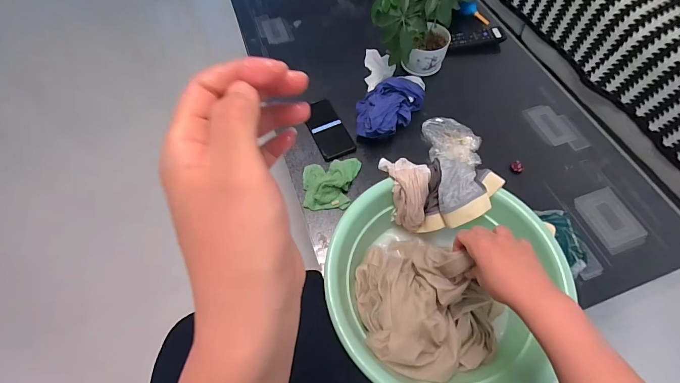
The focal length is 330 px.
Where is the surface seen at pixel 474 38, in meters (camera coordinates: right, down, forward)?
(0.350, -0.398, 0.873)

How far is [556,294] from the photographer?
0.32m

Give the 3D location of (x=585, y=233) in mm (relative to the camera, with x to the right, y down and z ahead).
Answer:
(474, 81, 646)

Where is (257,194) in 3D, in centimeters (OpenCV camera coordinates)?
(-3.3, 0.1, 13.5)

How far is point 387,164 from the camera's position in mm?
576

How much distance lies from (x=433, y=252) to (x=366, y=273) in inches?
5.18

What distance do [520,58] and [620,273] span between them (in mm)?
554

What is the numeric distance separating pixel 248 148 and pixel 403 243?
501 millimetres

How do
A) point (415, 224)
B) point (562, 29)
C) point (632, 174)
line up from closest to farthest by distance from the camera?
point (415, 224)
point (632, 174)
point (562, 29)

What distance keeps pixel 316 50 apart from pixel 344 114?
0.850 feet

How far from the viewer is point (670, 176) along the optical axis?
104.9 centimetres

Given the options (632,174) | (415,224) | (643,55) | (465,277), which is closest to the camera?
(465,277)

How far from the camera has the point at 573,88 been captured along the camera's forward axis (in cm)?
122.5

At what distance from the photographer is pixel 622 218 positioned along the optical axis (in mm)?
655

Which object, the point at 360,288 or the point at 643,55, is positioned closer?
the point at 360,288

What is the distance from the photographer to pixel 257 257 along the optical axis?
0.14 meters

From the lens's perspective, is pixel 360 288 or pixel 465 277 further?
pixel 360 288

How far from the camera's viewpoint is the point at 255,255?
13.6 cm

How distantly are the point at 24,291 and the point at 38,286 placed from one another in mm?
72

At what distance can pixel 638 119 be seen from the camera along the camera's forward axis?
1.07 meters

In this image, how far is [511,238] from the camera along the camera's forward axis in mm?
404

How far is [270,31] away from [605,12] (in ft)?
3.47

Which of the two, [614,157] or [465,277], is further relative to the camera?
[614,157]
